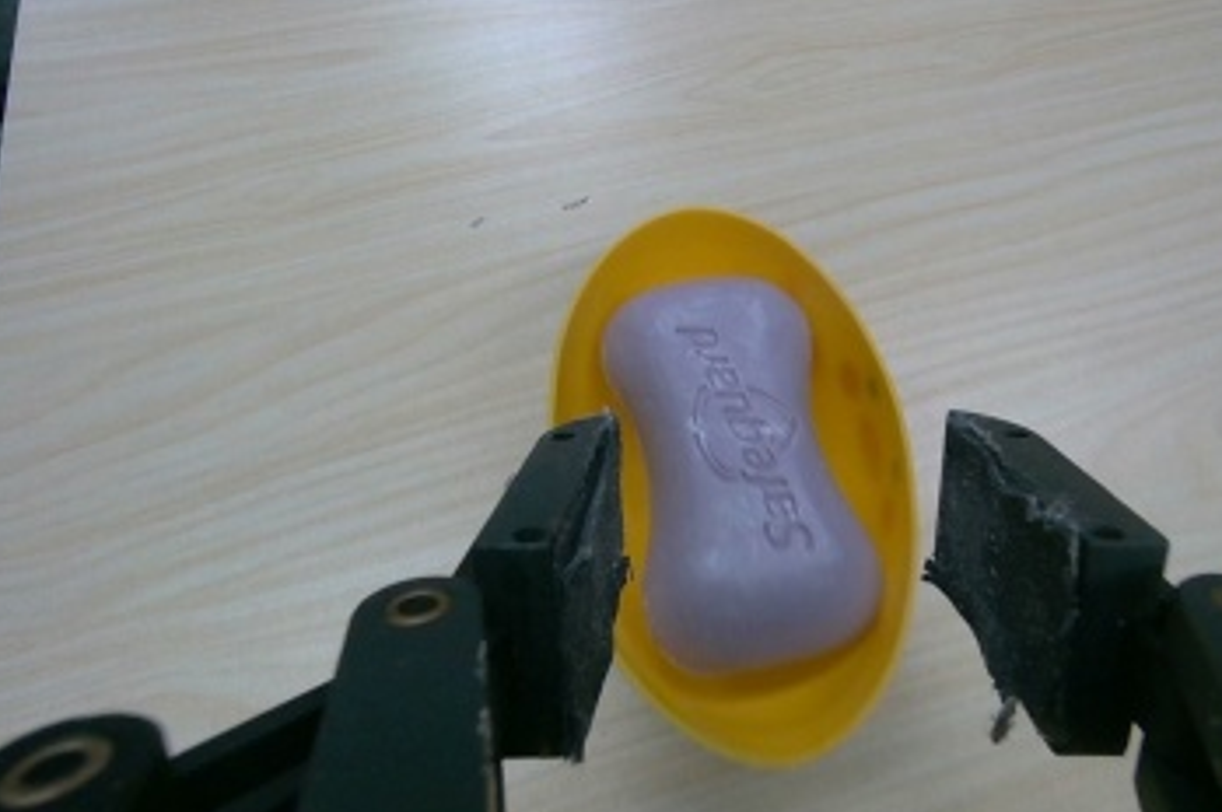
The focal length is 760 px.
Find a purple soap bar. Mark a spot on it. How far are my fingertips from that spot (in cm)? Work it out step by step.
Where the fingertips would meet: pixel (786, 467), depth ~ 11.4 cm
Purple soap bar: pixel (761, 568), depth ~ 15.1 cm
Forward = object depth - fingertip depth = 15.1 - 11.4 = 3.7 cm
Right of the fingertips ~ -0.2 cm
Down from the fingertips ~ 2.3 cm
Straight-line distance = sqrt(forward**2 + right**2 + down**2) = sqrt(3.7**2 + (-0.2)**2 + 2.3**2) = 4.4 cm
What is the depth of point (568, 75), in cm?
27.7
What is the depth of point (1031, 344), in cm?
23.9
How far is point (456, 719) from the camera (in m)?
0.055
